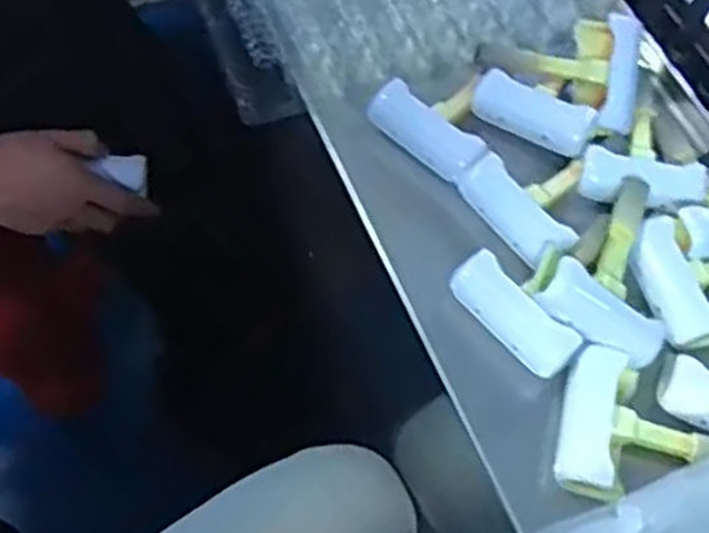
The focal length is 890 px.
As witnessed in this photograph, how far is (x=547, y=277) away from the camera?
0.484 metres

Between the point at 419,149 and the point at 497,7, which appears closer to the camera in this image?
the point at 419,149

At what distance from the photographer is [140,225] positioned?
1096mm

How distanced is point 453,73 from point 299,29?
10.9 centimetres

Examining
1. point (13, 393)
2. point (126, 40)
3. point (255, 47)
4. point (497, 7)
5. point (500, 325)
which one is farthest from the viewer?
point (13, 393)

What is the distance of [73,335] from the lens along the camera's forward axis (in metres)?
1.143

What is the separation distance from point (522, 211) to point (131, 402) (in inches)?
34.25

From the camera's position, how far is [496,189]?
21.03 inches

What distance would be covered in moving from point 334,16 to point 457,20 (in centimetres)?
8.7

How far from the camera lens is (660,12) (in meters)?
0.608

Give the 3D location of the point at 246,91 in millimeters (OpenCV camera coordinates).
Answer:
(-68, -111, 555)

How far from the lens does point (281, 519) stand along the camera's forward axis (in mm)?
621

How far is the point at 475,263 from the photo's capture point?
502 millimetres

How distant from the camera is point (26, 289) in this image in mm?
1040

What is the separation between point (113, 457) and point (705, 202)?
97.6cm

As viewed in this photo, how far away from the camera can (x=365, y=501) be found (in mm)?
644

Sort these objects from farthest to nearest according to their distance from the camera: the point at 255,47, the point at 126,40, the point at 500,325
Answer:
the point at 126,40 → the point at 255,47 → the point at 500,325

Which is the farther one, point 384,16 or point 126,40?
point 126,40

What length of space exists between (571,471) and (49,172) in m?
0.460

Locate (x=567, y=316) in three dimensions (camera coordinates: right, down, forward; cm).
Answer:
(11.5, 2.6, 48.2)

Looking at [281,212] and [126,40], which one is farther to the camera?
[281,212]

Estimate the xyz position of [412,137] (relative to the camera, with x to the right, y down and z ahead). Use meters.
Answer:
(0.035, -0.079, 0.541)

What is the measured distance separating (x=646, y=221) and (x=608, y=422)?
0.124 metres
